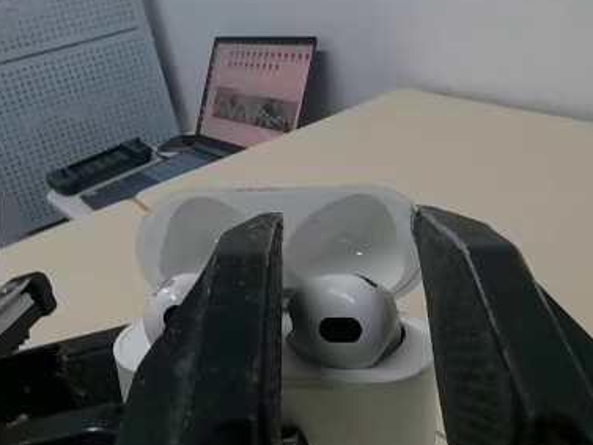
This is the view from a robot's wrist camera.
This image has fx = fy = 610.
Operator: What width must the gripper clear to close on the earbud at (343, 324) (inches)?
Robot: Around 0.7 inches across.
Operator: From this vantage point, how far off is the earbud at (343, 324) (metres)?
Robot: I'd estimate 0.104 metres.
